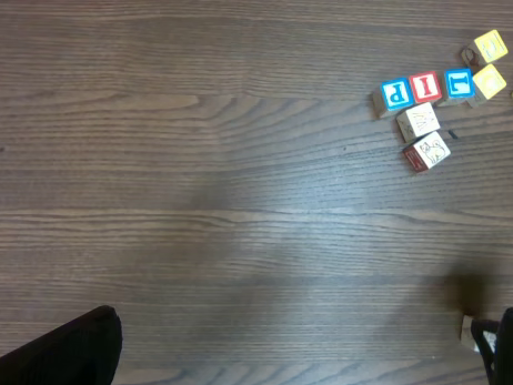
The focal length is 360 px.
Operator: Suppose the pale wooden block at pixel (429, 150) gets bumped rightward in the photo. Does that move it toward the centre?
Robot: No
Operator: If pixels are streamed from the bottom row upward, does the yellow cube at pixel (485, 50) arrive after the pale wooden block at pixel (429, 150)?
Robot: Yes
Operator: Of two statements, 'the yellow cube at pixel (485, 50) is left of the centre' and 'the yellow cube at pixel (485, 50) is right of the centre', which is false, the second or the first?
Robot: The first
